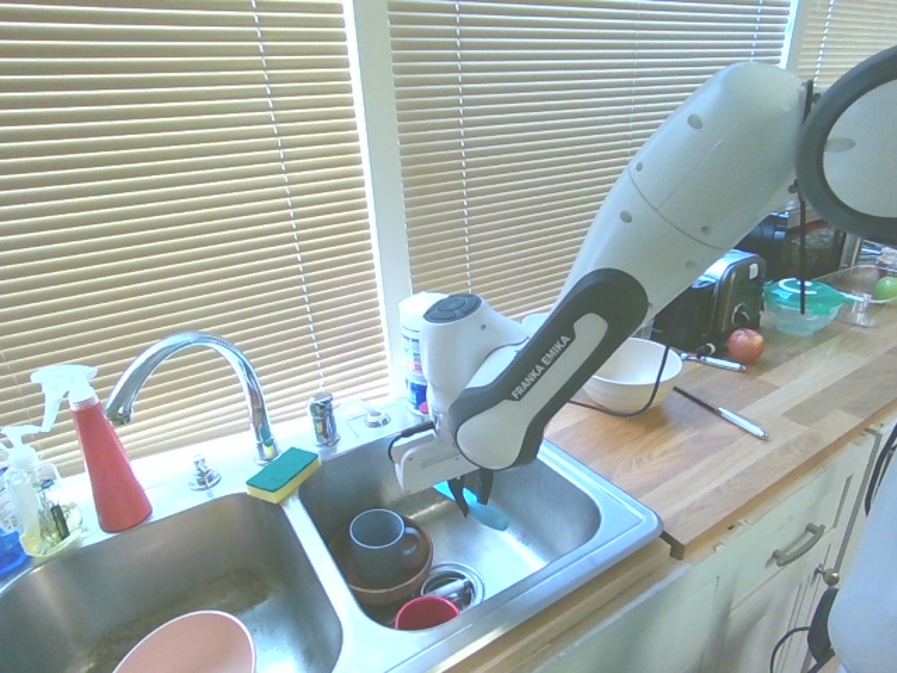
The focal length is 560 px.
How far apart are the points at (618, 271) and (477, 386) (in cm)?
18.4
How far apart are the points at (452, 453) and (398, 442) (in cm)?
7.6
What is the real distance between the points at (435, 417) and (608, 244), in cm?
32.2
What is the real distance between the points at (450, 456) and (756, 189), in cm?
47.1
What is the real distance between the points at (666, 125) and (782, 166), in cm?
8.8
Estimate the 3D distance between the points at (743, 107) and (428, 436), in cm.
49.1
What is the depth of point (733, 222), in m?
0.421
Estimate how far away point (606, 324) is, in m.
0.460
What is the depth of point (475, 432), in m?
0.543
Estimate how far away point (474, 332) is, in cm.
61.6
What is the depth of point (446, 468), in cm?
73.5
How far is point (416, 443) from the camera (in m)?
0.702
